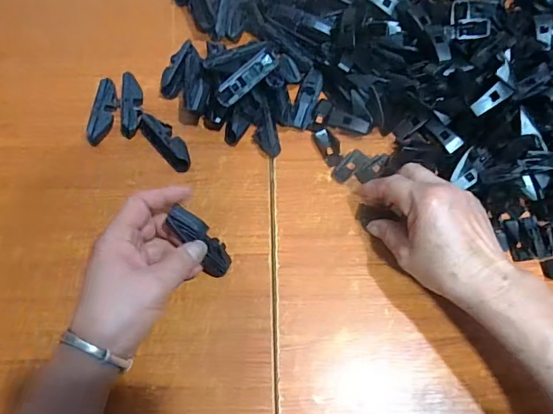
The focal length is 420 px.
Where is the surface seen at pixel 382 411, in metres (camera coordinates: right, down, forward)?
(0.085, 0.164, 0.339)

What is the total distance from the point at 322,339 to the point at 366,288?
61 millimetres

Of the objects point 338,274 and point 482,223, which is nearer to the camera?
point 482,223

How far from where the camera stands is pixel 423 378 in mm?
349

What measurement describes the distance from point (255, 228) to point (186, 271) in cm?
9.2

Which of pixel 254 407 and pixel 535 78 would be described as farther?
pixel 535 78

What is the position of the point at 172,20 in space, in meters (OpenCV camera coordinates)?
(-0.126, -0.225, 0.513)

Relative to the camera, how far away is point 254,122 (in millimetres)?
440

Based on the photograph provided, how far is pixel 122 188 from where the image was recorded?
1.352 ft

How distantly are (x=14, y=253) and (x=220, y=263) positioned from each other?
192 millimetres

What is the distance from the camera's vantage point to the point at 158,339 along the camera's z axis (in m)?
0.36

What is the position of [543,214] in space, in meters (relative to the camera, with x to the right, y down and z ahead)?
(0.258, 0.007, 0.409)

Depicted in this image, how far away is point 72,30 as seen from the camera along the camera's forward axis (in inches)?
19.63

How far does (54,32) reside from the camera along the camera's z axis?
49.4 centimetres

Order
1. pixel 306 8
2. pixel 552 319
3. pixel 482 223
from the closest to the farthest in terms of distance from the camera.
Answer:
pixel 552 319 < pixel 482 223 < pixel 306 8

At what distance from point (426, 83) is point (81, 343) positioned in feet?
1.24

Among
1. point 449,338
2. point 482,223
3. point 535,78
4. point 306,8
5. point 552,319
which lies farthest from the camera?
point 306,8

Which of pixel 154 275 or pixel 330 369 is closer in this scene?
pixel 154 275

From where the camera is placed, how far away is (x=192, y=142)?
1.435ft

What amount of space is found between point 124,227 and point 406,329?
249mm

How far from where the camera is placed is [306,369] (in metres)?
0.35

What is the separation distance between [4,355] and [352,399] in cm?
28.7

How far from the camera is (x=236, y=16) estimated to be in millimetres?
487
